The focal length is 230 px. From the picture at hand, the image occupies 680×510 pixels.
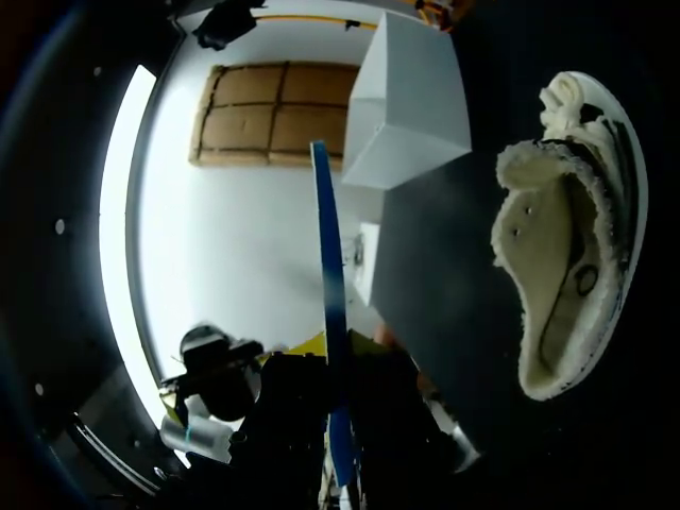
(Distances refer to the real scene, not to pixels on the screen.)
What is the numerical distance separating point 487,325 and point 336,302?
0.771 feet

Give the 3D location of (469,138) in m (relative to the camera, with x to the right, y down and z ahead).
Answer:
(0.193, -0.167, 0.265)

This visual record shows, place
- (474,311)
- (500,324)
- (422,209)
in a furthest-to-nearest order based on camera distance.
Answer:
(422,209), (474,311), (500,324)

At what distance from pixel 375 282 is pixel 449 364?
0.421m

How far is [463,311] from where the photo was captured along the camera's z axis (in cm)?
27.4

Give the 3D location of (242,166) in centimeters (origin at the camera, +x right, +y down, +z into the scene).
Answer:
(-66.3, -58.2, 137.0)

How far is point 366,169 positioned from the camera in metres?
0.457

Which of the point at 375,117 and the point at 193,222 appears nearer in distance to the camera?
the point at 375,117

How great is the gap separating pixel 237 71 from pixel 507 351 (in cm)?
193.7

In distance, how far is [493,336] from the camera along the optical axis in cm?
20.7

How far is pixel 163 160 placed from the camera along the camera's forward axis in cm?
128.6

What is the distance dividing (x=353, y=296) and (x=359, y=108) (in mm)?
1289

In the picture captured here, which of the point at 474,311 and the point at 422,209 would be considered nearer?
the point at 474,311

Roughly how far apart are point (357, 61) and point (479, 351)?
1.815m

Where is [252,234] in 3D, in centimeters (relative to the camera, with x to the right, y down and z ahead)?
(-59.5, -11.5, 145.9)

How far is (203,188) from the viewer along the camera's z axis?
1368 mm

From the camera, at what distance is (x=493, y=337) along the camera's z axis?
0.206 m

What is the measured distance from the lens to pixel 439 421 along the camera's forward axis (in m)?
1.139

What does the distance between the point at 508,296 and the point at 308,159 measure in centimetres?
130.6

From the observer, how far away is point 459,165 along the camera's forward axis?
299mm

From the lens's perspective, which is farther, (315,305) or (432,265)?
(315,305)

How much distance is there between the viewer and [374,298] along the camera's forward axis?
683 mm

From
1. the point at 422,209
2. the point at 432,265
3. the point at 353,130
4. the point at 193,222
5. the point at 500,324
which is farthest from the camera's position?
the point at 193,222
